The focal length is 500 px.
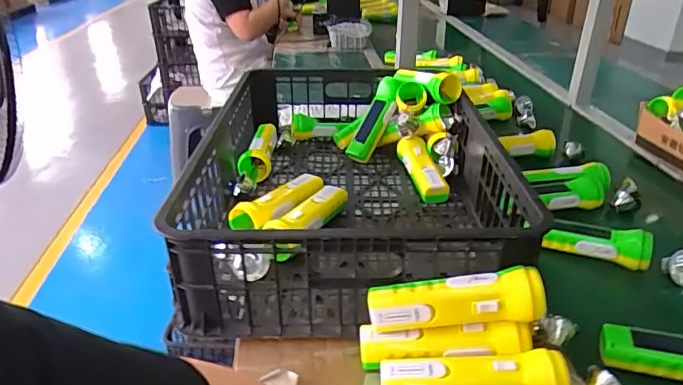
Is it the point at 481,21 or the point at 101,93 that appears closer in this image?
the point at 481,21

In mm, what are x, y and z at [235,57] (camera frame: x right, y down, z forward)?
(-262, -333, 1240)

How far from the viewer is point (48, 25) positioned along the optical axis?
6.801 ft

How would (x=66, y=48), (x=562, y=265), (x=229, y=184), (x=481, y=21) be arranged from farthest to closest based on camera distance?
1. (x=66, y=48)
2. (x=481, y=21)
3. (x=229, y=184)
4. (x=562, y=265)

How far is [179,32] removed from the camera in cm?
130.2

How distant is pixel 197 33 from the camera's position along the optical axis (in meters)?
1.147

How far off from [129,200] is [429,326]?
5.211 feet

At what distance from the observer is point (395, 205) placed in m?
0.727

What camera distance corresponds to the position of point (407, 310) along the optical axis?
47.5 centimetres

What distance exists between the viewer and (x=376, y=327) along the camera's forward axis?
49.1cm

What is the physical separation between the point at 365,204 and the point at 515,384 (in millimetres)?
344

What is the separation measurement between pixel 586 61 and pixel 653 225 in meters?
0.346

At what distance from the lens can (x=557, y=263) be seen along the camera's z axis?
65.0 centimetres

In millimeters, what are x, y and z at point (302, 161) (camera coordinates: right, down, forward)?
(-64, -51, 819)

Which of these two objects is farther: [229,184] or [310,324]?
[229,184]

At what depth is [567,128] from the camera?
3.360 ft

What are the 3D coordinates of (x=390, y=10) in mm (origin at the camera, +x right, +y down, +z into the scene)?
(114, -424, 1156)

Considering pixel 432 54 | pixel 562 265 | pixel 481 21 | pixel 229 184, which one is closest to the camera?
pixel 562 265

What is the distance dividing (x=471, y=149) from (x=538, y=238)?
0.968 ft

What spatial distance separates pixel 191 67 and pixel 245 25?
38.9 cm

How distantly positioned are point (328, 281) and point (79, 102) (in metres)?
2.494

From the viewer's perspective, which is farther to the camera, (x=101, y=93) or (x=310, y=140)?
(x=101, y=93)

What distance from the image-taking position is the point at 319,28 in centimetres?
108.9
